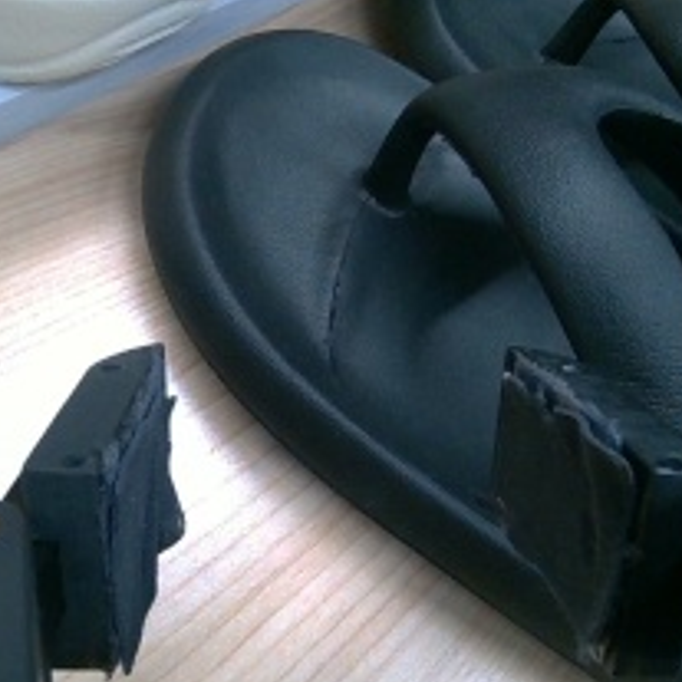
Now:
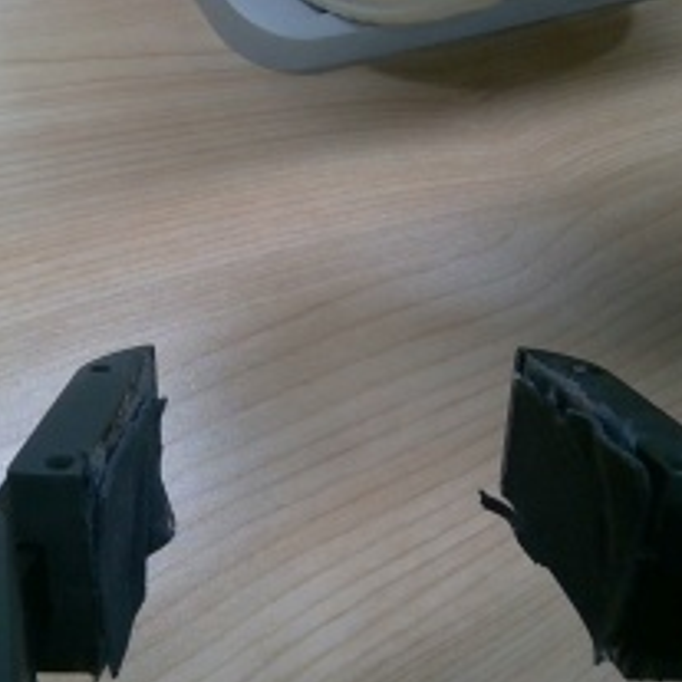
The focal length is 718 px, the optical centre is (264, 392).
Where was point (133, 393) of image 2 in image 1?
on the gripper
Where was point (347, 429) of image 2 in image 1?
hidden
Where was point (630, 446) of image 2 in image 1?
on the gripper
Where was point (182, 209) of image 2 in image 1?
out of view
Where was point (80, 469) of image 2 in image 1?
on the gripper
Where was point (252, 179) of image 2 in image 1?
out of view
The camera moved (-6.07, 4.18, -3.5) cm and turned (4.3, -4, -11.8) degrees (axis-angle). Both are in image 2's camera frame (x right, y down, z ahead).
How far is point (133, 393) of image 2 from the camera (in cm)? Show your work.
Same point in image 1: it moves with the camera, so can't triangulate
Depth by eye: about 8.7 cm
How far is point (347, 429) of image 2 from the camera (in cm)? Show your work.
Same point in image 1: hidden, so can't triangulate
Depth by eye: about 17.4 cm
